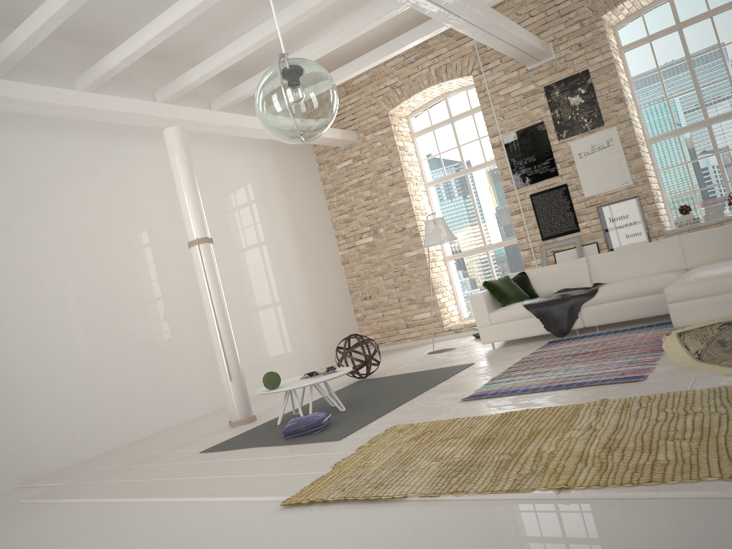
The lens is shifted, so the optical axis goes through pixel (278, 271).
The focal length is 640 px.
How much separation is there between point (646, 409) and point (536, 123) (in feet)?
20.8

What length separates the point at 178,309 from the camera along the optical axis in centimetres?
799

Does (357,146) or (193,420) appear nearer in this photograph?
(193,420)

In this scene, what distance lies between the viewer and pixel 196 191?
6.53 metres

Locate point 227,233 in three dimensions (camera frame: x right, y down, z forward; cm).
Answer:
(-71, -53, 901)

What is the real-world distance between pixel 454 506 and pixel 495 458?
553mm

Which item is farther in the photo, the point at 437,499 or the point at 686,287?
the point at 686,287

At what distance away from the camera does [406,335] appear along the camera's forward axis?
10.4 m

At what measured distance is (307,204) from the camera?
10681 mm

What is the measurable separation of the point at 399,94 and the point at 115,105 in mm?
5021

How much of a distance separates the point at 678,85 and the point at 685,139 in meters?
0.72

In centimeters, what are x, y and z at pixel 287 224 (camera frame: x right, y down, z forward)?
(15, -75, 1014)

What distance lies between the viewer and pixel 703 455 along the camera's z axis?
2.54m

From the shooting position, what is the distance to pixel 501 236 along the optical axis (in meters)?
9.99

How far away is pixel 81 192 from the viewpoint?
7303 mm

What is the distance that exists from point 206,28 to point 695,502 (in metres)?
7.56

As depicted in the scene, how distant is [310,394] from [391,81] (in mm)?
6308

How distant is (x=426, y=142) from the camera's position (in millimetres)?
10610

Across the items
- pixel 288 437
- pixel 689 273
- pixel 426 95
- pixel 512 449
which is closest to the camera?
pixel 512 449

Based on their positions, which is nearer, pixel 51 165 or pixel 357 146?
pixel 51 165

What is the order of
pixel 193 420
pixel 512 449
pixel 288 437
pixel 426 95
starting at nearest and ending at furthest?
pixel 512 449 < pixel 288 437 < pixel 193 420 < pixel 426 95

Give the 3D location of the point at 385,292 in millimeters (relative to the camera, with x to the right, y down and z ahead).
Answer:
(1782, 344, 10564)

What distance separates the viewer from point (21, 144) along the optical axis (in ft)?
22.5
